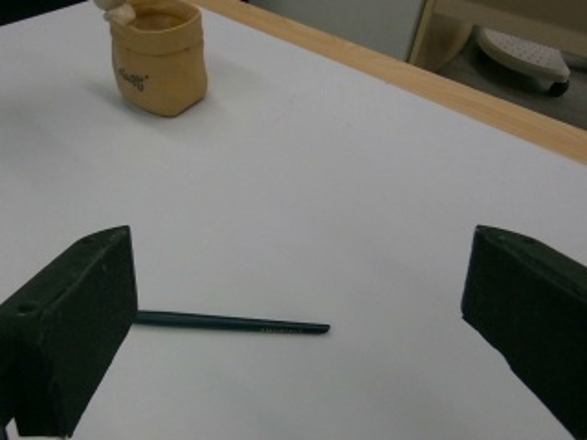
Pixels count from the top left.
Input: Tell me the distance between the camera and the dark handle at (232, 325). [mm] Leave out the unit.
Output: 216
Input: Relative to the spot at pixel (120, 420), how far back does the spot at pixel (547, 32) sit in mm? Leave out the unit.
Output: 1003
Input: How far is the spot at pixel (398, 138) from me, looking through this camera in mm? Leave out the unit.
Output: 350
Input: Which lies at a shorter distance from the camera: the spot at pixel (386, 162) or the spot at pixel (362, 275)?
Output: spot at pixel (362, 275)
